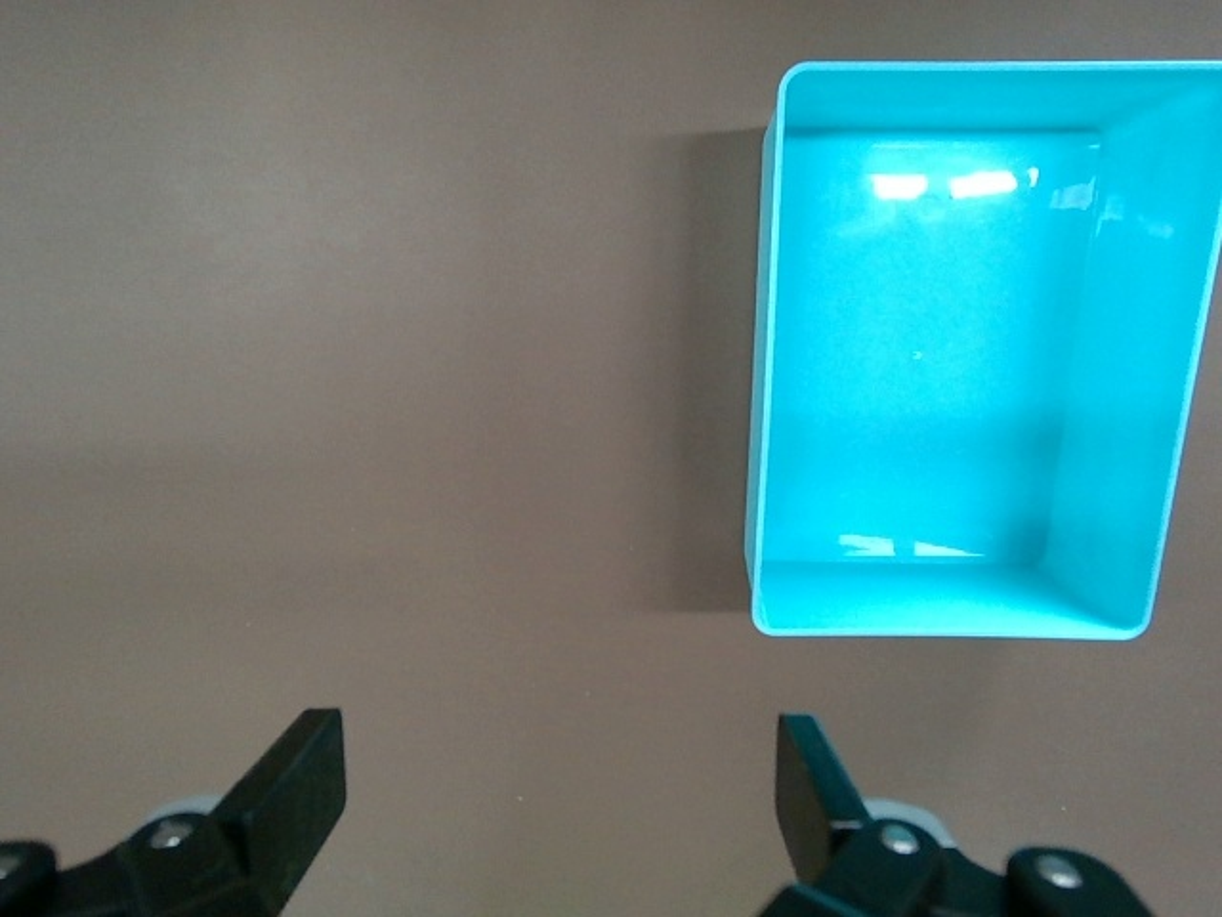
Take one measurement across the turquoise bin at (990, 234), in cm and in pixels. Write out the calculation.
Real size ≈ 31.6 cm
Edge pixels: (971, 634), (997, 64)
Size in pixels = sqrt((997 - 971)^2 + (634 - 64)^2) = 571 px
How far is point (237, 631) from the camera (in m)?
0.571
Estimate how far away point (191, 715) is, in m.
0.589
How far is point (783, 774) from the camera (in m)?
0.140
